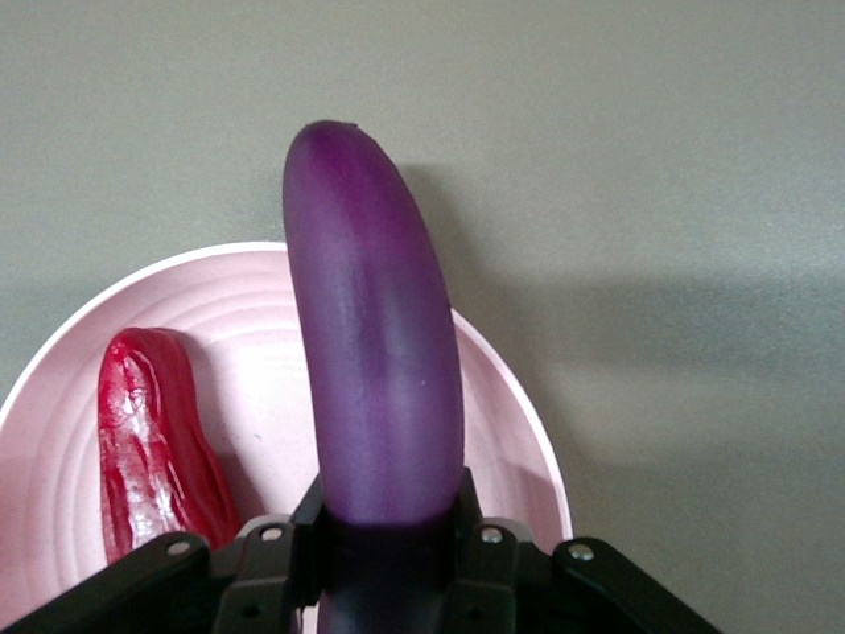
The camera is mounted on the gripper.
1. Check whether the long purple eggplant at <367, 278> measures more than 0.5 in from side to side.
yep
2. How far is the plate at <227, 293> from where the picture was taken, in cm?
Its depth is about 17.5 cm.
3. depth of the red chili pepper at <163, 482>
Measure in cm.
Depth: 15.6 cm.
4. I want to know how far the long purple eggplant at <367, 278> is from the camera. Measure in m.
0.104 m, roughly.
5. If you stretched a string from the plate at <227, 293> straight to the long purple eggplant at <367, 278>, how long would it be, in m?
Close to 0.091 m.
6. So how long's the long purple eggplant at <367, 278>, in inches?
3.6 in end to end.
